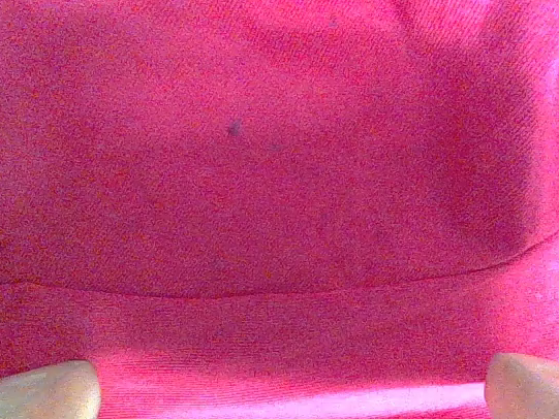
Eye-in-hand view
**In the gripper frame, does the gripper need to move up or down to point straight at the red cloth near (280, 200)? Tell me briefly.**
It's up.

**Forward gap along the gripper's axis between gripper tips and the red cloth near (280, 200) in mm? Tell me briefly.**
About 16 mm along the axis.

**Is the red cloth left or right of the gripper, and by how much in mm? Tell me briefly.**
Best guess: 2 mm to the left.

